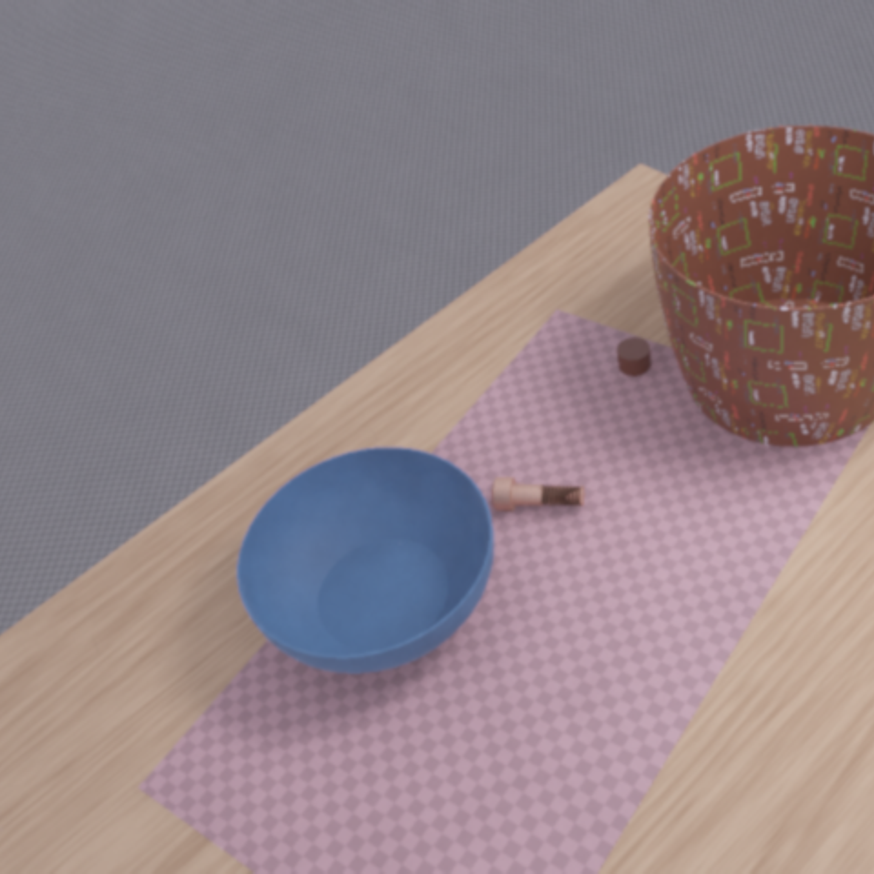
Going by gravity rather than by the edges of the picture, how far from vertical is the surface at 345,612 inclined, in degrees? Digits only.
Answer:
90
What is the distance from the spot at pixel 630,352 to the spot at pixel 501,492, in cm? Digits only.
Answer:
17
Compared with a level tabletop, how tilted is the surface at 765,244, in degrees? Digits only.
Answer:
80
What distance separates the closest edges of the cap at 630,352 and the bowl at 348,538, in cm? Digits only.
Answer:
18
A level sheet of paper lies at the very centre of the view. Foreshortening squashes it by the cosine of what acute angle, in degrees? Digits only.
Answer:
44
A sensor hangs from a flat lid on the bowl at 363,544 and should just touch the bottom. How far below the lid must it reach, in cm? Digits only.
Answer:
6
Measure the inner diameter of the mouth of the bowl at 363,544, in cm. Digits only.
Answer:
17
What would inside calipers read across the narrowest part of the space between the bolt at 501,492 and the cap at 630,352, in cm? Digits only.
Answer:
13
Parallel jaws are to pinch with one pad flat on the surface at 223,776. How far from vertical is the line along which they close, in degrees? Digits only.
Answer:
0
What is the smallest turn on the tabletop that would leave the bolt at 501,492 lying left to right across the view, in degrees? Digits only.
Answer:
11
